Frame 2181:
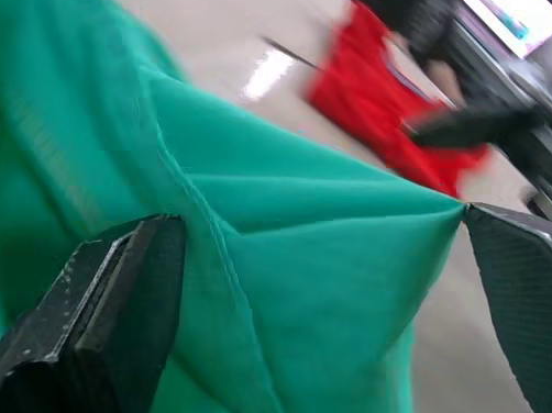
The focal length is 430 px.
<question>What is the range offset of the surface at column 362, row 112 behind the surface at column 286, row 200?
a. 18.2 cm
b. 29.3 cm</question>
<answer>b</answer>
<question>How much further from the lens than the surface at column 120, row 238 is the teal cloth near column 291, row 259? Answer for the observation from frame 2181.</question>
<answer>2.5 cm</answer>
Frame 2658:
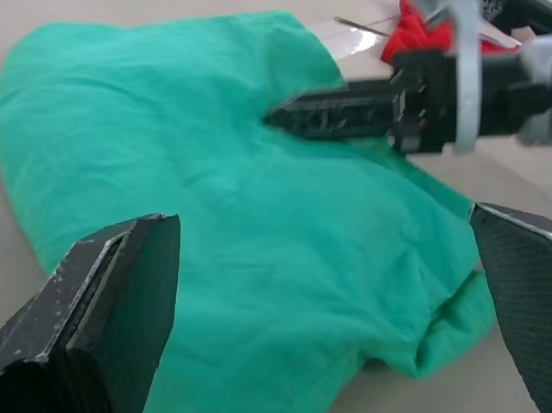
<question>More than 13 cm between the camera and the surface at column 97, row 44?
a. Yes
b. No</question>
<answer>a</answer>
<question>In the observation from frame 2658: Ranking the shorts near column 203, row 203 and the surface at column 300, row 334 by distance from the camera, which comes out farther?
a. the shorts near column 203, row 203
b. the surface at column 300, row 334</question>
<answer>a</answer>
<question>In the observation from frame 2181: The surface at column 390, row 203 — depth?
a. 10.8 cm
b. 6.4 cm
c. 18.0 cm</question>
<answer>a</answer>
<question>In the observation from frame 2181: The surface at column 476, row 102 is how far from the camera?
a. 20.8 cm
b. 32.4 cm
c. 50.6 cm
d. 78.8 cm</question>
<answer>a</answer>
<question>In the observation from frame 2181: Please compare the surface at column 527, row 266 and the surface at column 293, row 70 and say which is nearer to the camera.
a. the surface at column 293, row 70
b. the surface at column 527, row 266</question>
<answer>b</answer>
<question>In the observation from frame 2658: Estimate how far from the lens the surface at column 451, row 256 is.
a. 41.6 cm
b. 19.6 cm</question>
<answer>b</answer>
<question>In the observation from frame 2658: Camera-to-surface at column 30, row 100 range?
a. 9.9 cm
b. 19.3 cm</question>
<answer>b</answer>
